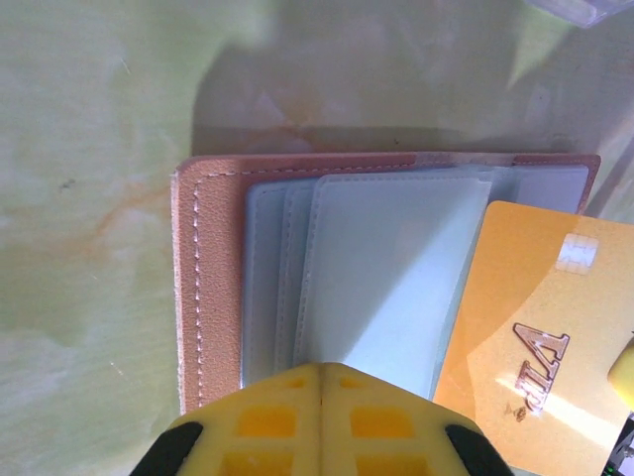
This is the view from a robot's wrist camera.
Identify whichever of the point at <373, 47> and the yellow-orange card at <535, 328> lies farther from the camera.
It's the yellow-orange card at <535, 328>.
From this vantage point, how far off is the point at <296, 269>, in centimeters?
Roughly 8.0 centimeters.
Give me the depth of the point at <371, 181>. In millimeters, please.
Close to 82 millimeters.
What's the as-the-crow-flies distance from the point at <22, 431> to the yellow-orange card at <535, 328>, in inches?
Approximately 4.8 inches.
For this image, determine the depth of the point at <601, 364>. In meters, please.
That's 0.105 meters.
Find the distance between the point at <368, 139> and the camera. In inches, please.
I'd say 3.6 inches.
